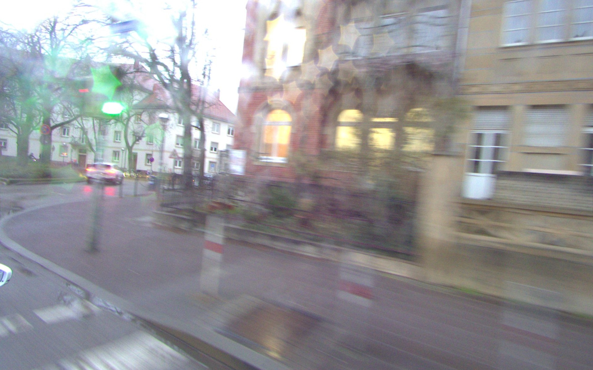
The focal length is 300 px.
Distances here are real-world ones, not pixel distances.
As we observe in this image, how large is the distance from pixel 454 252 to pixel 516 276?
83cm

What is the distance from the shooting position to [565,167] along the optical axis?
8839 mm

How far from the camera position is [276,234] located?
21.1 feet

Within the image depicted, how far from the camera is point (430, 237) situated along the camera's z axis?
488 cm

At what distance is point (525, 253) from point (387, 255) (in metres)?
1.95

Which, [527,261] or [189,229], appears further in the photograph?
[189,229]

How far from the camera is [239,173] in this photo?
1148 centimetres

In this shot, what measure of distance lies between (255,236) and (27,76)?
21093mm

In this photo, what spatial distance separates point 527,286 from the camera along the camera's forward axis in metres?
4.34

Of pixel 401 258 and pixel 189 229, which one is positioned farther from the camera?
pixel 189 229

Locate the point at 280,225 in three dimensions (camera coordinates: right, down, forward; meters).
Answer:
(-0.43, 0.75, 7.44)

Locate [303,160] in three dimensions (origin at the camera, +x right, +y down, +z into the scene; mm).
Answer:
(173, -1023, 9746)

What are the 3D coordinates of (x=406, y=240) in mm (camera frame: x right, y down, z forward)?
(1979, 838, 5557)

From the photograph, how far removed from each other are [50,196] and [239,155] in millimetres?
7683

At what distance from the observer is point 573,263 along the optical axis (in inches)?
162

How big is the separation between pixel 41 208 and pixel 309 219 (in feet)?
26.8

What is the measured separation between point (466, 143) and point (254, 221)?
7.40 metres

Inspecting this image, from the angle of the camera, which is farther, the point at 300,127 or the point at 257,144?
the point at 257,144

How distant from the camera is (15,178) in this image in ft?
55.0

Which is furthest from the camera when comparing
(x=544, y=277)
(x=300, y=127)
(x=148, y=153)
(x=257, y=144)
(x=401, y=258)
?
(x=148, y=153)

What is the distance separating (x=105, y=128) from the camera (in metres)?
5.22

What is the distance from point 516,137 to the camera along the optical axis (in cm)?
935

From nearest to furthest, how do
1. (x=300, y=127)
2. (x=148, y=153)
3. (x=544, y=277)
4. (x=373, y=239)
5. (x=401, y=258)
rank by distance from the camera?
(x=544, y=277) → (x=401, y=258) → (x=373, y=239) → (x=300, y=127) → (x=148, y=153)
